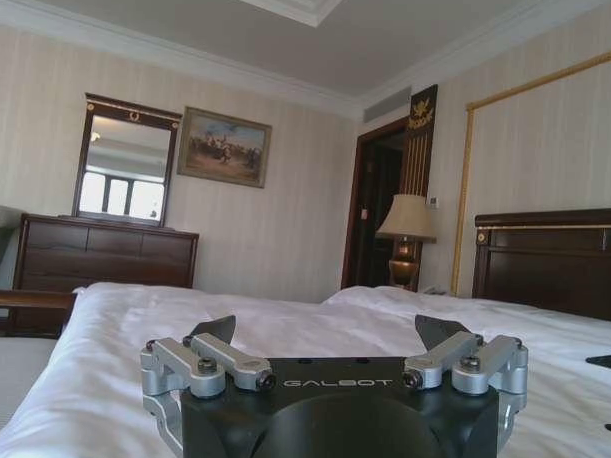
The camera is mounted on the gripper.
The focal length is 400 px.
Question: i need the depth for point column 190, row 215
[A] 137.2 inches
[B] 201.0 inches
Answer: A

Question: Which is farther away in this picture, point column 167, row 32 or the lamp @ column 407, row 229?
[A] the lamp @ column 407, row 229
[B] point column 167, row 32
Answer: B

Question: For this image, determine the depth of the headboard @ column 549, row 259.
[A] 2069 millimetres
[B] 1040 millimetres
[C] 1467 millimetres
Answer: A

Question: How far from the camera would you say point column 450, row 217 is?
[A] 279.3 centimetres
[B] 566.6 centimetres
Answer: A

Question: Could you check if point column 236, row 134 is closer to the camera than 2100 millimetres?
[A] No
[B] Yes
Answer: A

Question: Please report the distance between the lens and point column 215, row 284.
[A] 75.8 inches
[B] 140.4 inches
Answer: B

